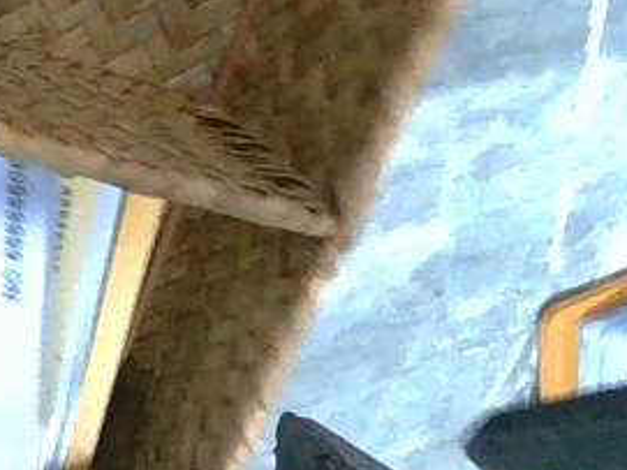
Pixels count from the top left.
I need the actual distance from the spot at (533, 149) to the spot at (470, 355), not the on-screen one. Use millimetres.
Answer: 60 millimetres.
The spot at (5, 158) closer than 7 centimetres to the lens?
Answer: No.
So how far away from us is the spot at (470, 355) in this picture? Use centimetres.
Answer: 29.5 centimetres.
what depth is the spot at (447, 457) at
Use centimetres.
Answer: 31.1 centimetres.
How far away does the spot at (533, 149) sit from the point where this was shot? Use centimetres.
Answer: 27.2 centimetres.
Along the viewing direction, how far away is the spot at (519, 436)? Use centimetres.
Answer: 18.1 centimetres.
